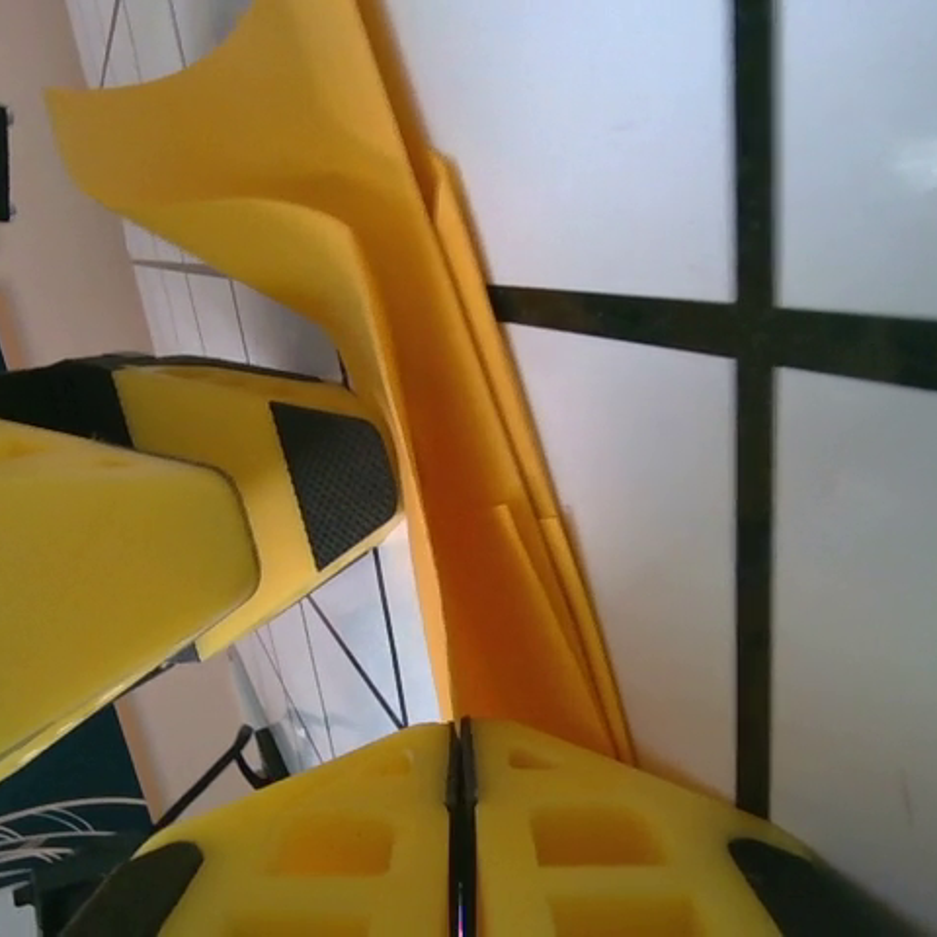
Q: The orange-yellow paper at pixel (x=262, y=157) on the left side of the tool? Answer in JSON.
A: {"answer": true}
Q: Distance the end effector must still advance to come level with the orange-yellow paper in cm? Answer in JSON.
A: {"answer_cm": 5.7}
